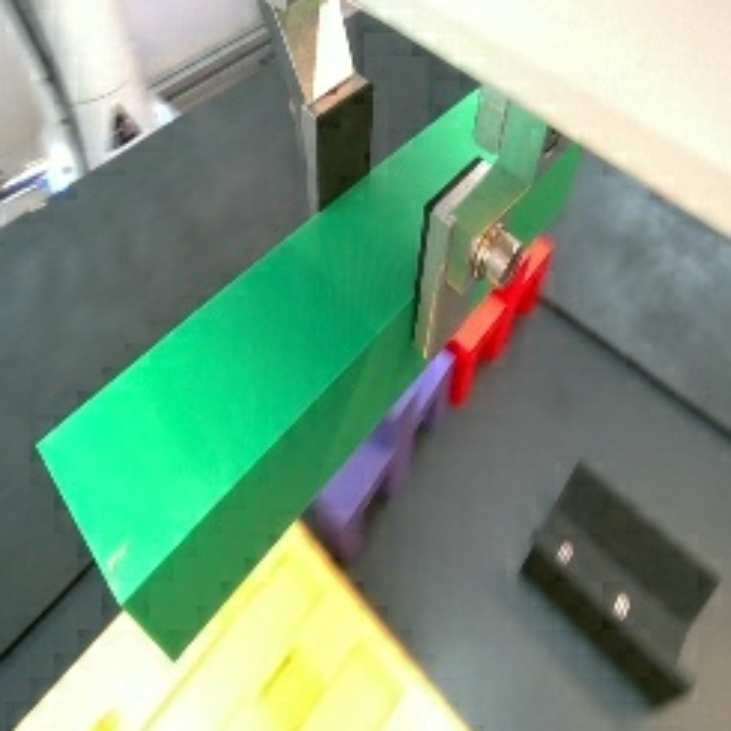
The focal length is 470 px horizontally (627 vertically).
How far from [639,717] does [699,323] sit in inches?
11.57

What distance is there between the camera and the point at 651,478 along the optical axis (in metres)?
0.449

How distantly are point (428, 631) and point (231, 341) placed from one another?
30.9cm

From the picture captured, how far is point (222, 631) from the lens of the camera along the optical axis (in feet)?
1.067

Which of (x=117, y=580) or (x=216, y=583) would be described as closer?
(x=117, y=580)

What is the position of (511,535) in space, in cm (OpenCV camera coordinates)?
(13.1, 11.4, 41.9)

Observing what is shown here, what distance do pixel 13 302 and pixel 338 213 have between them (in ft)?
1.097

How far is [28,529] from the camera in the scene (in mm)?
364

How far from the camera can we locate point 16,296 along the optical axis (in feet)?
1.184

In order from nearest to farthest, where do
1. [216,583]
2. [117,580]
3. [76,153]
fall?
[117,580]
[216,583]
[76,153]

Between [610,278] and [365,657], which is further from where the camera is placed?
[610,278]

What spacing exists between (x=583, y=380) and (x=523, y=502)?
139 mm

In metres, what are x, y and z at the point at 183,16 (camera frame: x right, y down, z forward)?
(-0.331, -0.477, 0.839)

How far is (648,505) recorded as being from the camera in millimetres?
435

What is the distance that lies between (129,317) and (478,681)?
1.215ft

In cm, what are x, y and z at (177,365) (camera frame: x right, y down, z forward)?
(-5.2, 0.0, 12.8)

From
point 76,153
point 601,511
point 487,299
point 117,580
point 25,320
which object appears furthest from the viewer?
point 76,153

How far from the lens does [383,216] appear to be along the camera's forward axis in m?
0.162

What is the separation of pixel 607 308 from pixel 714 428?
0.446 feet

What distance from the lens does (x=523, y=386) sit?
1.636 ft

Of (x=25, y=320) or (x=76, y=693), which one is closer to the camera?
(x=76, y=693)

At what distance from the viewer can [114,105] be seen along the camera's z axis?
1.630ft

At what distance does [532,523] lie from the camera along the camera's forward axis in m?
0.424
